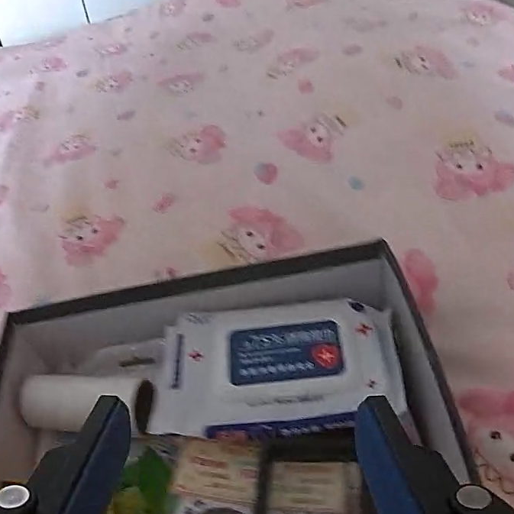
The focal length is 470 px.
Suppose the image is rotated so its left edge becomes the top edge. Would the alcohol wipes pack be above or below the white roll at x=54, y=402?
=> below
If a tool must reach the alcohol wipes pack from the side not facing the white roll, is that left or right, from the camera's view?
=> right
If the hand sits mid-frame, which side of it, left or right, has more room to spare because of the box at x=41, y=340?
=> right
